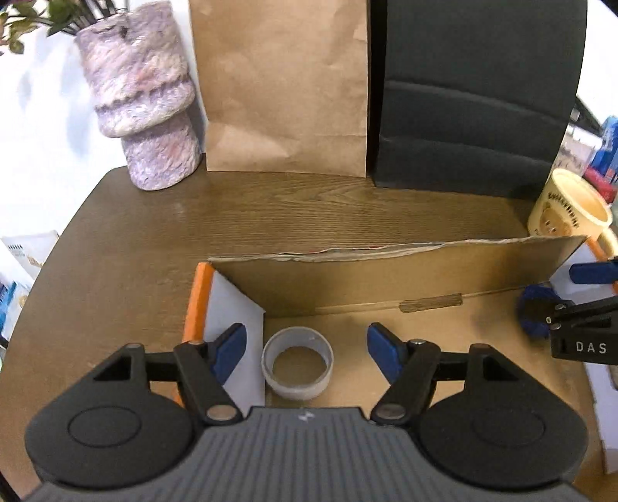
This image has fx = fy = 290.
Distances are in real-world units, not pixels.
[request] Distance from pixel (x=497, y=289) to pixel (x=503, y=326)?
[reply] I'd say 36 millimeters.
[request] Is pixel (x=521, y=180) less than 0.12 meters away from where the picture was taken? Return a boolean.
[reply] False
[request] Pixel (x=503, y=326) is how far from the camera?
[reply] Looks like 202 millimeters.
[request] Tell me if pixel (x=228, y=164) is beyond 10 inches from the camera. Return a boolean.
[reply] True
